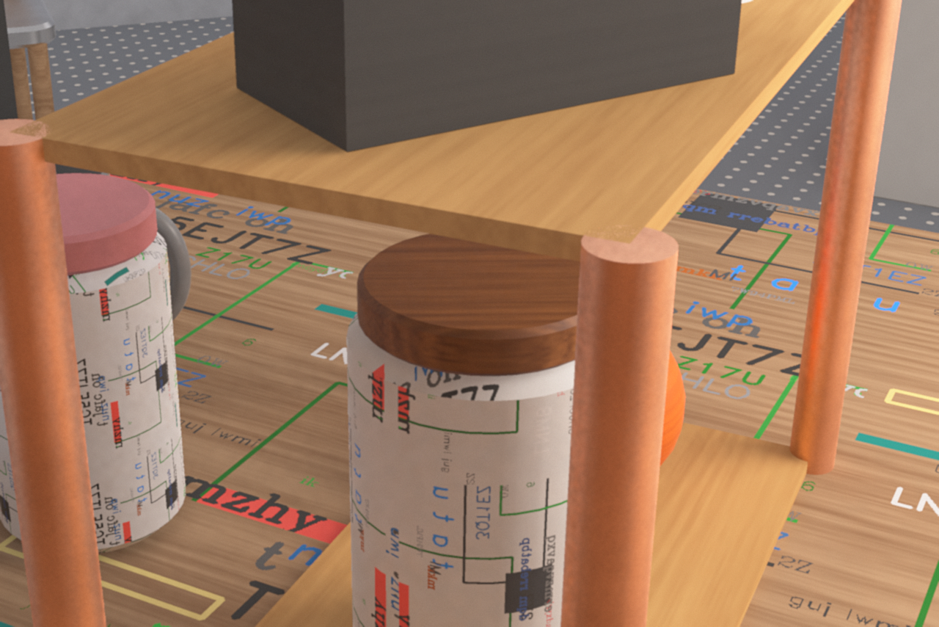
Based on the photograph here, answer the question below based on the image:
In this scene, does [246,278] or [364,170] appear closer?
[364,170]

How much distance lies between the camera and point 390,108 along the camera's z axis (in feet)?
1.16

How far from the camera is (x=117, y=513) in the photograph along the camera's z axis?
571 mm

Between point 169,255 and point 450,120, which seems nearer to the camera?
point 450,120

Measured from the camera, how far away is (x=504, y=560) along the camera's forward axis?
17.79 inches

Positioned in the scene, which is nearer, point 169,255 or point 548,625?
point 548,625

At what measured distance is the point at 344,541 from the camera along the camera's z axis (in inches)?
22.89

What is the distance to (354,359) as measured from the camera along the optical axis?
0.45 m

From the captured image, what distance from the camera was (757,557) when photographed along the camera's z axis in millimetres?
577

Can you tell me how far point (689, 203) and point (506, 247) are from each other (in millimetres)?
628

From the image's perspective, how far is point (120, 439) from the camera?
21.99 inches

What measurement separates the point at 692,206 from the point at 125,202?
0.46 m

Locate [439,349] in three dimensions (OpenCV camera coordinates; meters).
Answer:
(-0.009, 0.010, 0.426)

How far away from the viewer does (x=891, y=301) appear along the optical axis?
80.4 centimetres

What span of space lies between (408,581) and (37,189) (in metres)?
0.17

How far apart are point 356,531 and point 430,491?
0.150 feet

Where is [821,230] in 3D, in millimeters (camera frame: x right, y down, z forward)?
(142, -33, 601)
